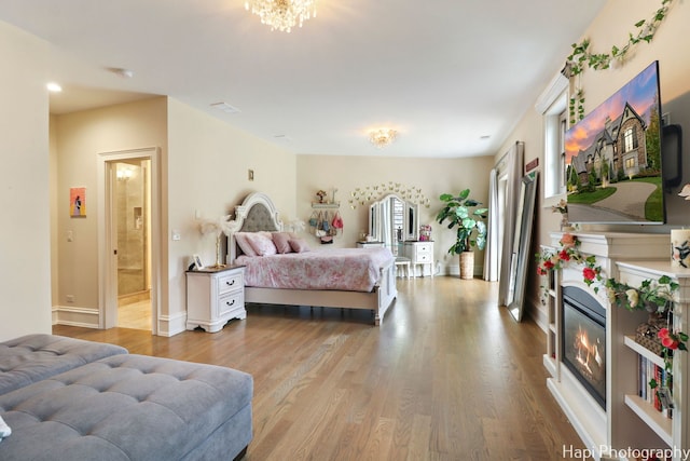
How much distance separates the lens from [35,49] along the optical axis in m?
2.53

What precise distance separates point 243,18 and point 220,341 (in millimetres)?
2935

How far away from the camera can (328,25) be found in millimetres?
2455

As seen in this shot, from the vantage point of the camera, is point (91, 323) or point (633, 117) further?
point (91, 323)

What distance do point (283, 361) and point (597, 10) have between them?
354cm

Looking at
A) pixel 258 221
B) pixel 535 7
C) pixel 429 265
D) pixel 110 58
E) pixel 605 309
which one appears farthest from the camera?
pixel 429 265

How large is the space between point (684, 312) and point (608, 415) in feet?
2.33

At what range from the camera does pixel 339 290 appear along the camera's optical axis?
13.9 feet

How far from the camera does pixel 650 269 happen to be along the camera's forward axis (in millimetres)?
1289

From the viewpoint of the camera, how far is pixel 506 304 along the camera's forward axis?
189 inches

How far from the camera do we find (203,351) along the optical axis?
3230mm

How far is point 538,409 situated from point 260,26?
10.6 ft

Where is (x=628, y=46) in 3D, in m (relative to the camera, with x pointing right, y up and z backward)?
(1.70, 1.10, -2.03)

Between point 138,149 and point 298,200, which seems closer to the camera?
point 138,149

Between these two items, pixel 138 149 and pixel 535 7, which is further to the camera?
pixel 138 149

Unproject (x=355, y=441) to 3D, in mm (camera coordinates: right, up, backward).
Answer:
(56, -1149, -1843)

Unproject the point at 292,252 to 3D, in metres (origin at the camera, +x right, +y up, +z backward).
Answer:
(-0.82, -0.34, -5.29)

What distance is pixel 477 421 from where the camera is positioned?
201 cm

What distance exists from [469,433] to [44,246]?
3.26 m

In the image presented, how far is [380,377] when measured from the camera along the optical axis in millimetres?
2611

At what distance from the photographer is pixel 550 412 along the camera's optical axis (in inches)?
82.4

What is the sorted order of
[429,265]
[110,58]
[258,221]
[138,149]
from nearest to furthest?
[110,58]
[138,149]
[258,221]
[429,265]

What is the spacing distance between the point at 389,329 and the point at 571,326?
1.95 meters
